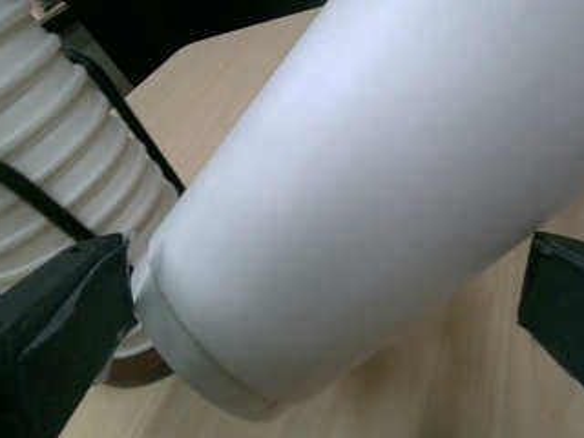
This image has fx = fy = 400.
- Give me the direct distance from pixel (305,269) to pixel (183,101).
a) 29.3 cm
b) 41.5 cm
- b
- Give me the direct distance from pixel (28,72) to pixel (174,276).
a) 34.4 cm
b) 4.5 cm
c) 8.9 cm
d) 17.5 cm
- c
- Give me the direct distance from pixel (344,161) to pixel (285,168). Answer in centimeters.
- 1.2 cm
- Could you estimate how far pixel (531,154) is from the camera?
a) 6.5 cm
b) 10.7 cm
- a
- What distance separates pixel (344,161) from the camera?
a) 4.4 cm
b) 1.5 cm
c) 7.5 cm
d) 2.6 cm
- c
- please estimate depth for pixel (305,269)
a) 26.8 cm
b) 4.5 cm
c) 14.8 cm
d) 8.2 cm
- d
